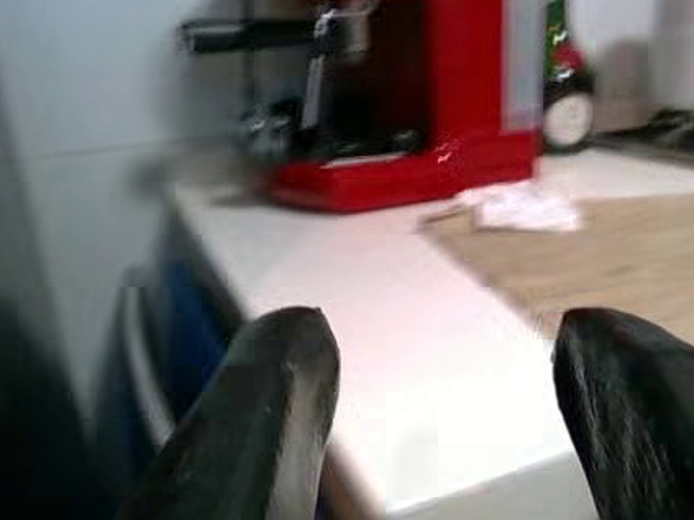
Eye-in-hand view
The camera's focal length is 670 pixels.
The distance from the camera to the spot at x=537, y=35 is 56.6 centimeters.
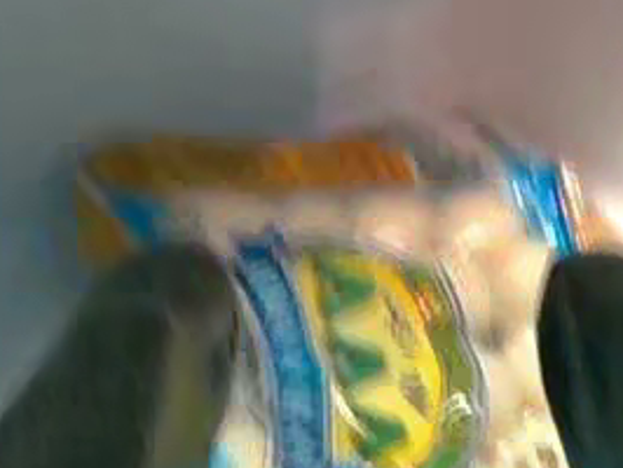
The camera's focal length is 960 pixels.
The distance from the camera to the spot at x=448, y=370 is 22.3 centimeters.
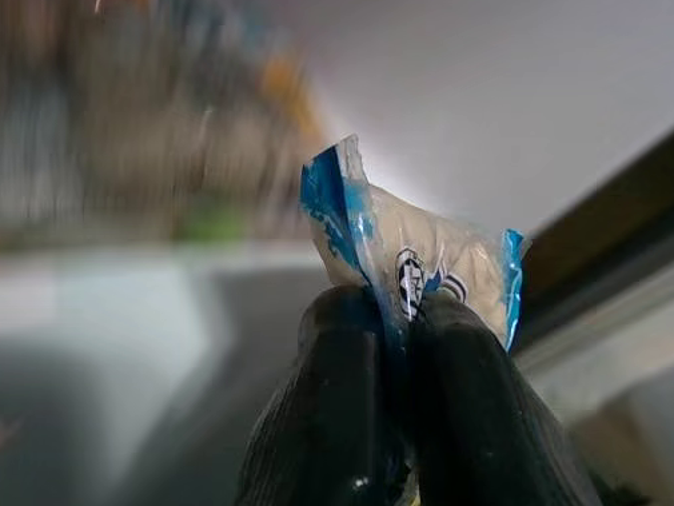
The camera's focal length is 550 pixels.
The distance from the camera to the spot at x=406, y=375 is 8.1 centimeters.
